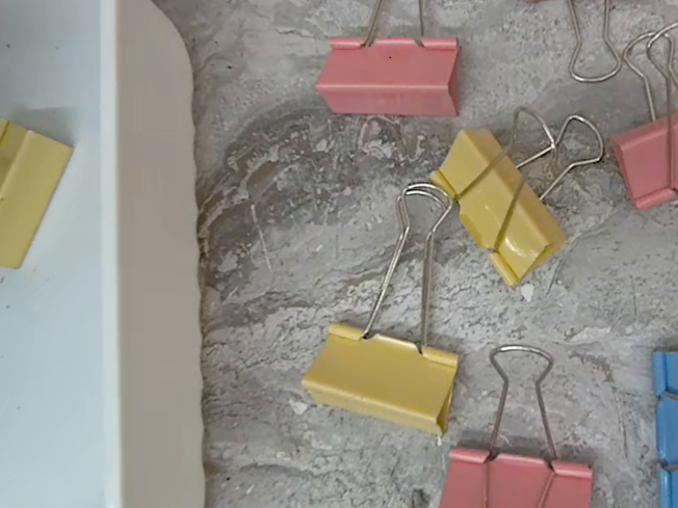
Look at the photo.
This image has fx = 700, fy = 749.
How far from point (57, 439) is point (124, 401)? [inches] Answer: 3.7 inches
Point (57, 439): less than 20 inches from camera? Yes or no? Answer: Yes
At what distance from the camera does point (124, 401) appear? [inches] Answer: 9.0 inches
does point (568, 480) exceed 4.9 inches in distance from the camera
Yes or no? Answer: Yes
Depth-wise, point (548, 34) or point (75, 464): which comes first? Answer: Point (548, 34)
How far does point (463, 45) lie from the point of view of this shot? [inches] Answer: 10.8 inches
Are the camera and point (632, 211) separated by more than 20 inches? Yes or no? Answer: No
